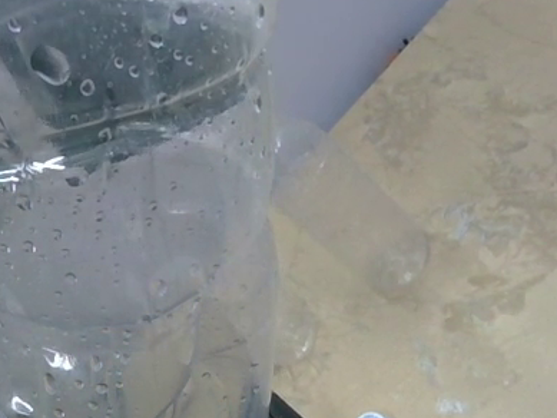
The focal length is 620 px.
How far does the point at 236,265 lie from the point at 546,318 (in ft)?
1.282

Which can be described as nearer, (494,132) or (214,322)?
(214,322)

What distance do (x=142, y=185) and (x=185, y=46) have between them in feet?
0.065

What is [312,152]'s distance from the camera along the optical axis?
43.6cm

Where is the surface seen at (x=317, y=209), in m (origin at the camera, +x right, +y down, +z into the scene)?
(0.025, 0.001, 0.459)

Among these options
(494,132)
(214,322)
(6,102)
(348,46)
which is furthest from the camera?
(348,46)

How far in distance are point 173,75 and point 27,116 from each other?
2.0cm

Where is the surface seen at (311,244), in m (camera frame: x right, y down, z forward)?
(0.029, 0.035, 0.619)

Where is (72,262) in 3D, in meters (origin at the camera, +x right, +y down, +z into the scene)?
(-0.029, 0.007, 0.083)

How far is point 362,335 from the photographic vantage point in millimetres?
520

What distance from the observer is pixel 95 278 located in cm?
8.5

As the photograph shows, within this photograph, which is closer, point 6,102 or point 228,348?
point 6,102

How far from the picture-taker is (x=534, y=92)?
55.8cm

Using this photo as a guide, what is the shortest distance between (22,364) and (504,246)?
1.481ft

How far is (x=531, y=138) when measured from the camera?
1.746 feet

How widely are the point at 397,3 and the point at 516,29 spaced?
14.2cm

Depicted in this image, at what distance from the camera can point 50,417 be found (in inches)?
3.52

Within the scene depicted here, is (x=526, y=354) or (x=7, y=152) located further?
(x=526, y=354)

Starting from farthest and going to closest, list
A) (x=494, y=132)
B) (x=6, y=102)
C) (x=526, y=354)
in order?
1. (x=494, y=132)
2. (x=526, y=354)
3. (x=6, y=102)

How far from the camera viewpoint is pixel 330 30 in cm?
68.5

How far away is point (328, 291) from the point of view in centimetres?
57.2

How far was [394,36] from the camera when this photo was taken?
723 millimetres
